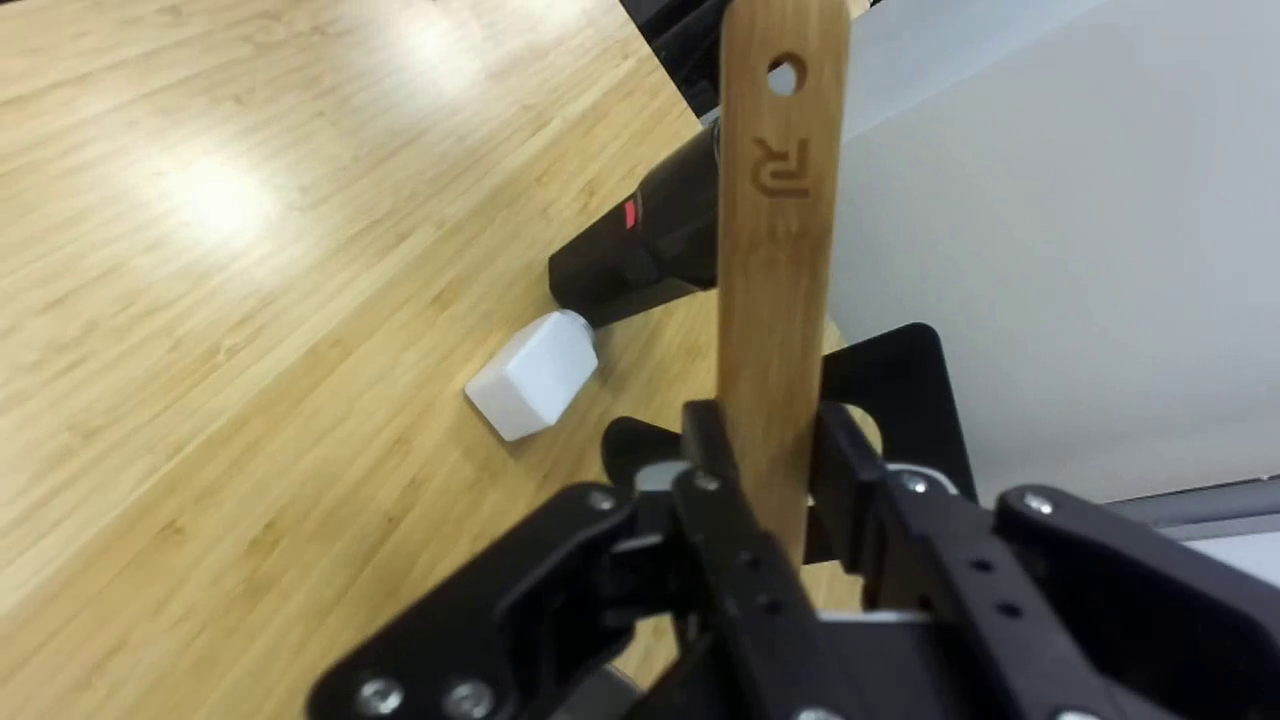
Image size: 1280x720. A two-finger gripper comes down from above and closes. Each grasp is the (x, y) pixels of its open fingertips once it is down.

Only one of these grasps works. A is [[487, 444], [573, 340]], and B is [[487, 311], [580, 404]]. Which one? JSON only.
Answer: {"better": "B", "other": "blocked"}

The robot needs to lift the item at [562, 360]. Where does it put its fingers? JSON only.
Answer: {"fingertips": [[479, 329], [560, 426]]}

